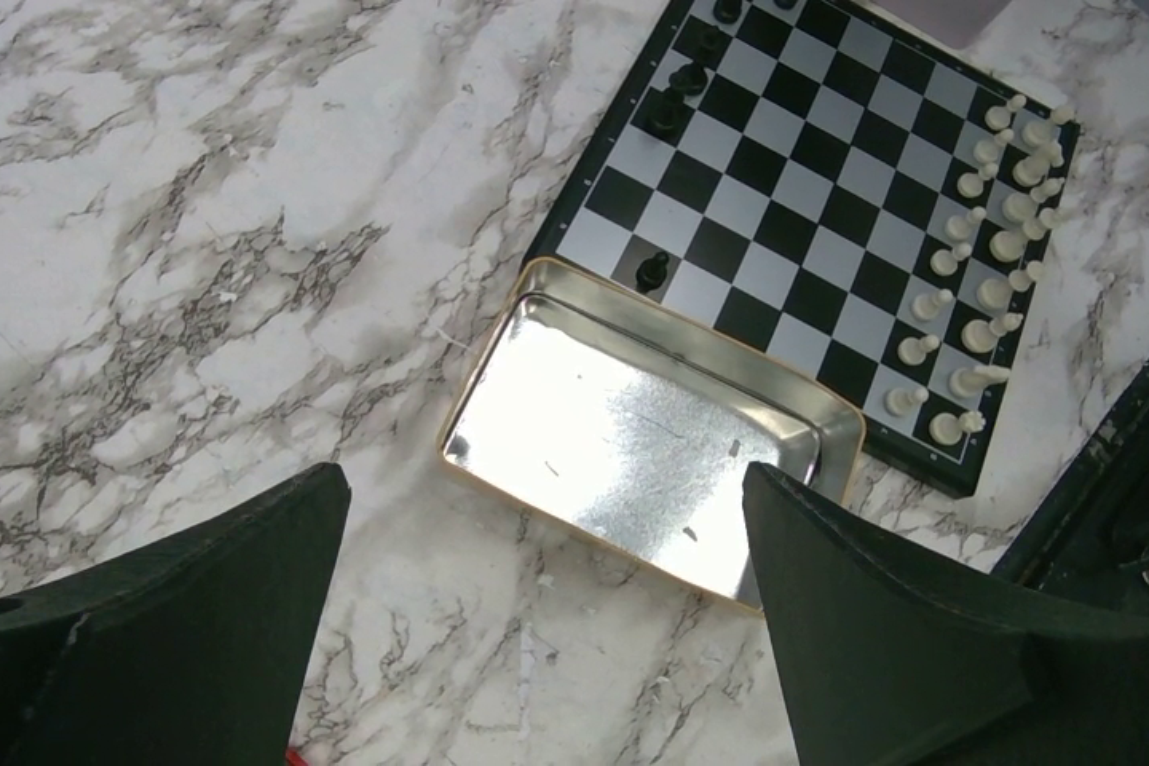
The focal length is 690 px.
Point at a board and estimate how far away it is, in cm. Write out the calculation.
Location: (792, 198)
Endpoints: (620, 89), (976, 290)
Span in pixels = √((976 − 620)² + (290 − 89)²) = 409 px
True span ≈ 24.7 cm
Distance from the camera = focal length × true span ÷ span in pixels = 690 × 24.7 ÷ 409 = 41.7 cm
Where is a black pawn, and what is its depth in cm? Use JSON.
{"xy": [651, 275], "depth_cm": 38.0}
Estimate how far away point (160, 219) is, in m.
0.367
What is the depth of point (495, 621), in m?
0.344
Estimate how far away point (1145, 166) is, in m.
0.487
